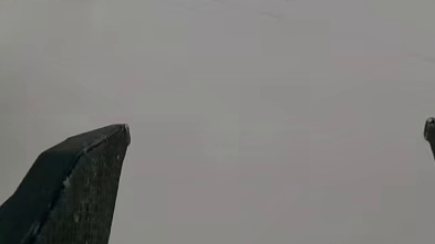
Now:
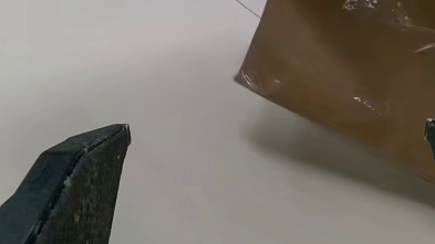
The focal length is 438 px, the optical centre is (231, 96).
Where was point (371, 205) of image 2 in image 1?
[220, 83]
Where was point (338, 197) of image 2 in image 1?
[179, 85]
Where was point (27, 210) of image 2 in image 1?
on the gripper
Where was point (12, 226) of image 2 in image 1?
on the gripper
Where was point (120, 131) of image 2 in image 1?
on the gripper
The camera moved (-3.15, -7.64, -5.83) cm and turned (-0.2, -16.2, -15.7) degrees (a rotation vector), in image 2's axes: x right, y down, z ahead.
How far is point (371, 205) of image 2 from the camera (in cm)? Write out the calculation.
Same point in image 1: (220, 83)
Lens distortion: small
With the camera's turn undone = (220, 83) rotated by (0.2, 16.2, 15.7) degrees = (349, 96)
Parallax in y = 96 - 205 = -109 px
Pixels from centre = 96 - 96 = 0 px
Depth = (focal length * move down - pixels from centre * move ahead) / parallax = (438 * (-7.64) - 0 * (-5.83)) / (-109) = (-3346.32 - 0) / (-109) = -3346.32 / (-109) = 30.7 cm
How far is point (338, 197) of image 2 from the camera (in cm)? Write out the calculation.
Same point in image 1: (179, 85)
Lens distortion: small
With the camera's turn undone = (179, 85) rotated by (0.2, 16.2, 15.7) degrees = (307, 87)
Parallax in y = 87 - 197 = -110 px
Pixels from centre = 87 - 96 = -9 px
Depth = (focal length * move down - pixels from centre * move ahead) / parallax = (438 * (-7.64) - (-9) * (-5.83)) / (-110) = (-3346.32 - 52.47) / (-110) = -3398.79 / (-110) = 30.9 cm
